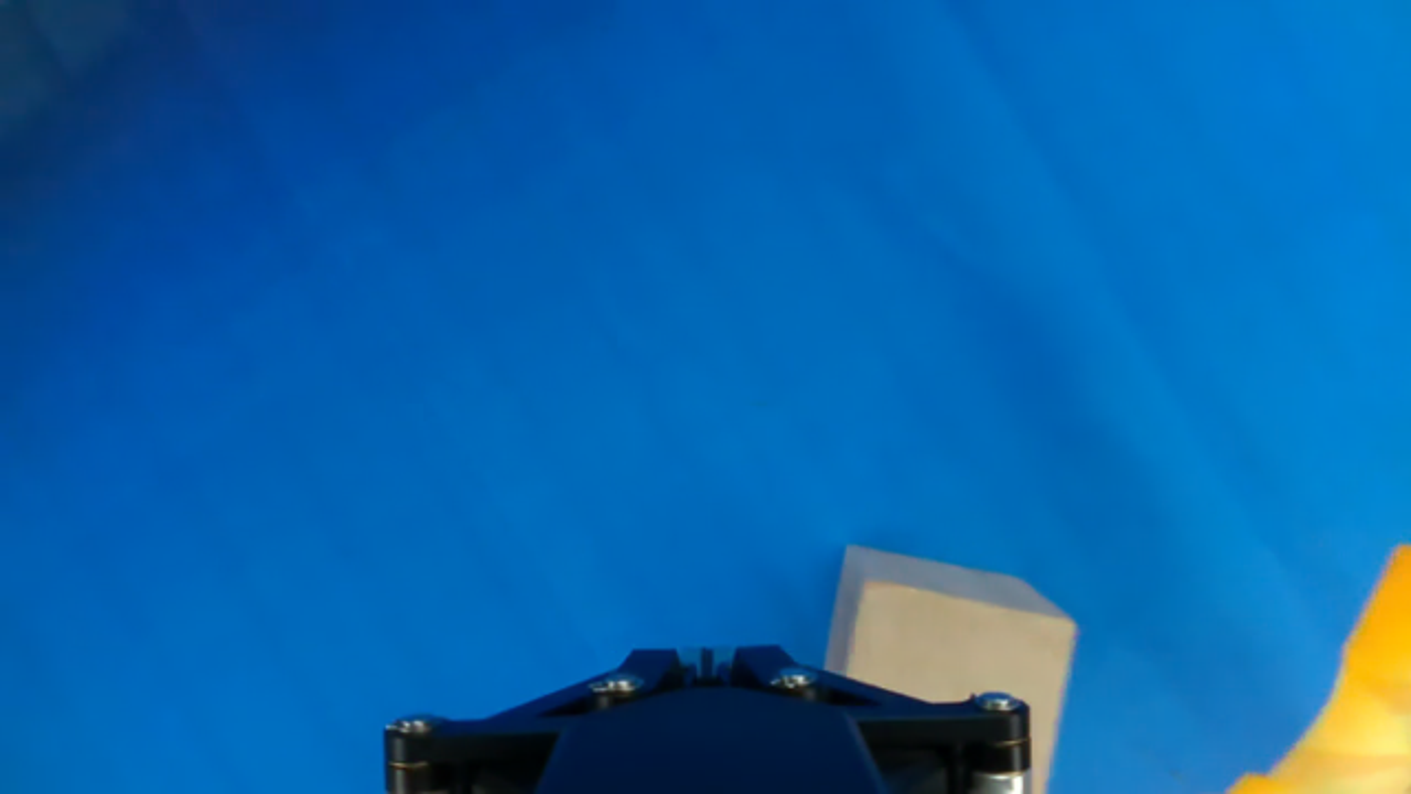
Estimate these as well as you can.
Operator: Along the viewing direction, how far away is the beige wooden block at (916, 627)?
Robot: 27.5 centimetres
